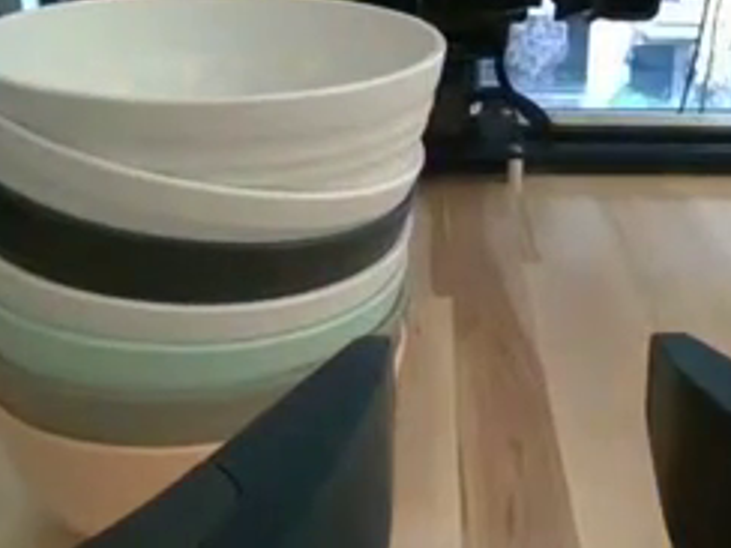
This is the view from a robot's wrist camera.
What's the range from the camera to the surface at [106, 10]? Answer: Around 350 millimeters.
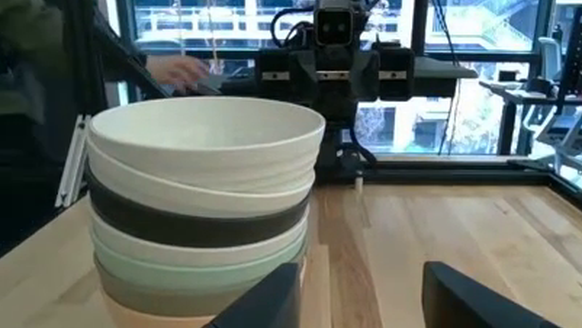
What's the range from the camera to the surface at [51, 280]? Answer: Around 484 millimeters.
